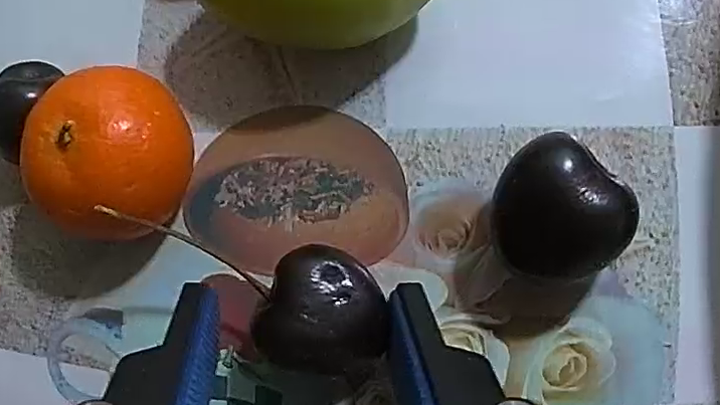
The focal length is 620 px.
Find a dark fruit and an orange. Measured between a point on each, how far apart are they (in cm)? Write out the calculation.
Dark fruit: at (558, 216), depth ≈ 10.4 cm
Orange: at (106, 135), depth ≈ 12.2 cm
Offset in the image plane ≈ 8.8 cm
Depth offset = 12.2 - 10.4 = 1.8 cm
Distance = sqrt(offset in the image plane^2 + depth offset^2) = sqrt(8.8^2 + 1.8^2) = 9.0 cm
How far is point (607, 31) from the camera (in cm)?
12.9
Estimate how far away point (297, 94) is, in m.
0.148
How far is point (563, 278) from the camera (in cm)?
10.8
